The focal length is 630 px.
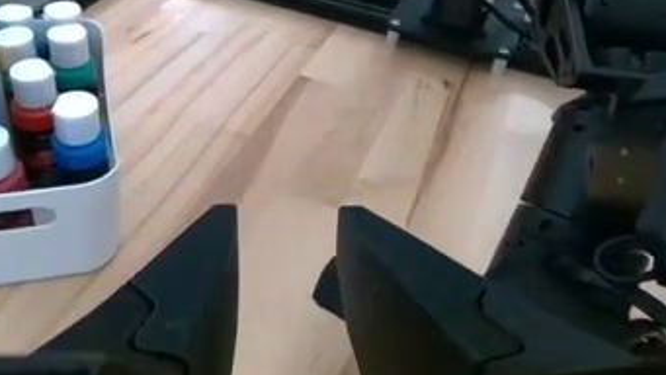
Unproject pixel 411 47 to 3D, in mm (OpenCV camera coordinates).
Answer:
(78, -143, 656)

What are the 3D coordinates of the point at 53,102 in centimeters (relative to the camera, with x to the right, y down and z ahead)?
(-17.8, -5.3, 37.8)

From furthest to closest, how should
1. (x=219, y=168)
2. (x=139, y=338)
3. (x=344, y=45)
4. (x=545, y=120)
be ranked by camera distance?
(x=344, y=45) > (x=545, y=120) > (x=219, y=168) > (x=139, y=338)

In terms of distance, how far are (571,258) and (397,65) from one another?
0.37m

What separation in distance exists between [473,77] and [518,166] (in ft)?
0.42

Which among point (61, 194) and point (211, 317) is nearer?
point (211, 317)

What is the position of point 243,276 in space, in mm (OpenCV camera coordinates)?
(-59, 57, 408)

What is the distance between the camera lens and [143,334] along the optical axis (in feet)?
0.21

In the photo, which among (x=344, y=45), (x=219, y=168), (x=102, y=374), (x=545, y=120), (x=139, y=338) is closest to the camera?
(x=102, y=374)

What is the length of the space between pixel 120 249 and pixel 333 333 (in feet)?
0.48

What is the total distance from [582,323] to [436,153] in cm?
26.1

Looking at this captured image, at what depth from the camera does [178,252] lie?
0.09m

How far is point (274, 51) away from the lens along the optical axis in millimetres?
615

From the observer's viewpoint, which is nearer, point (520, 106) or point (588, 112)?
point (588, 112)

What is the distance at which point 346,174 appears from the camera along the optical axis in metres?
0.49

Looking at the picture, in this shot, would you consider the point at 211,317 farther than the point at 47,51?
No

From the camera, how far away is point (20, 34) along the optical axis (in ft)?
1.29

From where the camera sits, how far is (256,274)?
410 millimetres

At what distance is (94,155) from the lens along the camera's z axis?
36.0 cm

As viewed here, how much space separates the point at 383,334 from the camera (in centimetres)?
8.6

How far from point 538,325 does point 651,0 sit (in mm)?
241

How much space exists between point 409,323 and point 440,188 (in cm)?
42.9

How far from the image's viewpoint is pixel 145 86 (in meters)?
0.54
